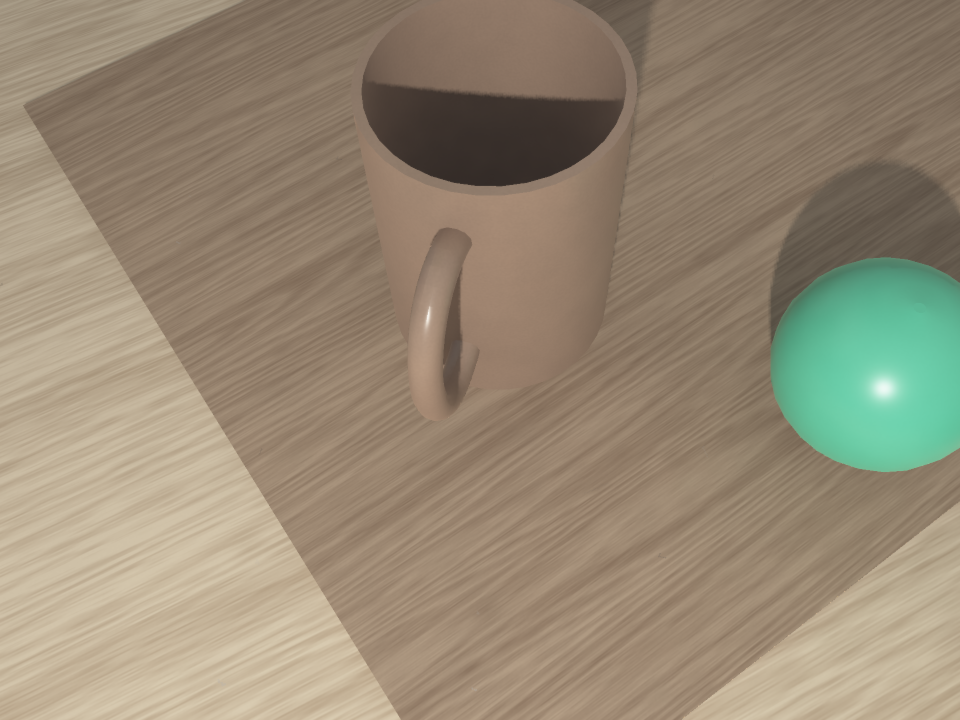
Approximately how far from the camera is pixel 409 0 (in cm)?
43.7

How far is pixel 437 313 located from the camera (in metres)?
0.252

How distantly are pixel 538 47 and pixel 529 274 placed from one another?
74 mm

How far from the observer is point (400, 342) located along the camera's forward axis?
1.148 feet

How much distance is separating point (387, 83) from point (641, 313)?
0.127 meters

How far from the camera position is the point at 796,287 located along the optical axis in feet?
1.167

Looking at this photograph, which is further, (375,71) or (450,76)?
(450,76)

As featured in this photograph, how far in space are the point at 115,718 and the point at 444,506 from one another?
119 mm

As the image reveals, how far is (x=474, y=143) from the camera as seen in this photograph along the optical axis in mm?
337

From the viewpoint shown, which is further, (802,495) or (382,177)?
(802,495)

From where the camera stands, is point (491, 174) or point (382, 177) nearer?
point (382, 177)

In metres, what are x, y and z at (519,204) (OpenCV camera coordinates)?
(0.010, -0.040, 0.249)

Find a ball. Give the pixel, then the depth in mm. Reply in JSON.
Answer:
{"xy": [873, 364], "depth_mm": 271}

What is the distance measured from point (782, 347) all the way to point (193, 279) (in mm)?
216

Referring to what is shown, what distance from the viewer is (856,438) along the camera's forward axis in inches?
11.07

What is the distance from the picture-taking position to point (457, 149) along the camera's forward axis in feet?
1.107

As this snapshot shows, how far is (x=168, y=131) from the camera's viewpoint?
40.4 cm

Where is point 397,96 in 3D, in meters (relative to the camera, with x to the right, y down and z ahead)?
(-0.025, -0.081, 0.297)
